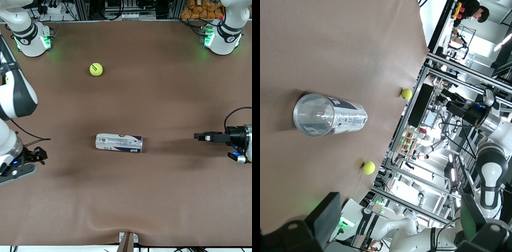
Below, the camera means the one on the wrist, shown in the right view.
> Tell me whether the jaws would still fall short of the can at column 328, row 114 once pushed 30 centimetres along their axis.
Nope
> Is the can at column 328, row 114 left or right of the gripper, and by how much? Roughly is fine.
About 14 centimetres to the left.
